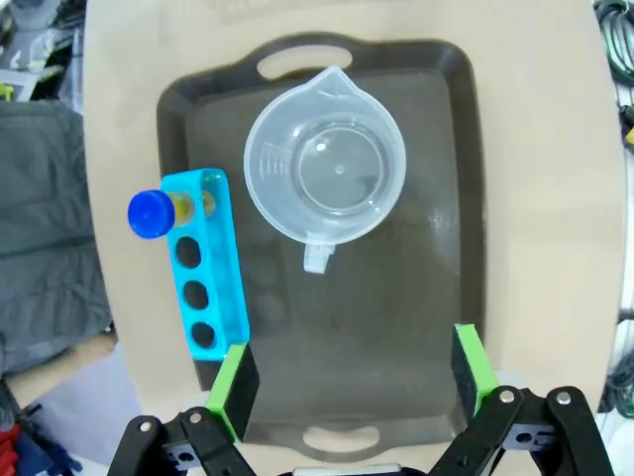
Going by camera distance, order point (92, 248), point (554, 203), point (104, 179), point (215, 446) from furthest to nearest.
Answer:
1. point (92, 248)
2. point (104, 179)
3. point (554, 203)
4. point (215, 446)

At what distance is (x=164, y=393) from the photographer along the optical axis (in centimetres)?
40.0

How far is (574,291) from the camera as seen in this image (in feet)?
1.002

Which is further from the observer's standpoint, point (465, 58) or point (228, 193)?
point (228, 193)

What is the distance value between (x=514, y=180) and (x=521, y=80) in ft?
0.320

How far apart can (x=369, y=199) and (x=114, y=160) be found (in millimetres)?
282

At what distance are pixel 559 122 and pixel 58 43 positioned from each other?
5.823 ft

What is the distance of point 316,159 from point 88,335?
0.430 meters

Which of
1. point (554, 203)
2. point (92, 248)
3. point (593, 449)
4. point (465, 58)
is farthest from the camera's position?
point (92, 248)

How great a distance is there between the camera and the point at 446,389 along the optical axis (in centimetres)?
34.1

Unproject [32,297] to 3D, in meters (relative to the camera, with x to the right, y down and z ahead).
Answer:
(-0.347, 0.064, 0.333)

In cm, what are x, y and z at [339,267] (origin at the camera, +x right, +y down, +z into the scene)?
(1.8, 2.1, 33.2)

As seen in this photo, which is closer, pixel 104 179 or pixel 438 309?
pixel 438 309

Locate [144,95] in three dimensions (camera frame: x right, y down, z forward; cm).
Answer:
(-18.8, -15.9, 33.2)

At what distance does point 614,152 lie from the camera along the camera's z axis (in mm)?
271

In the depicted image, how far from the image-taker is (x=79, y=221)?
397 mm

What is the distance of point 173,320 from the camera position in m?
0.376

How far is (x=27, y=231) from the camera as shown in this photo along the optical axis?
318 millimetres

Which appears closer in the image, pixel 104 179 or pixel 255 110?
pixel 255 110

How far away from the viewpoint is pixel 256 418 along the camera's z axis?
1.248 feet

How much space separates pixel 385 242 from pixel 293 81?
0.169 m

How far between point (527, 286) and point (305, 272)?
22.0 centimetres

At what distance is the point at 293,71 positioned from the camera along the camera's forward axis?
30.1 centimetres
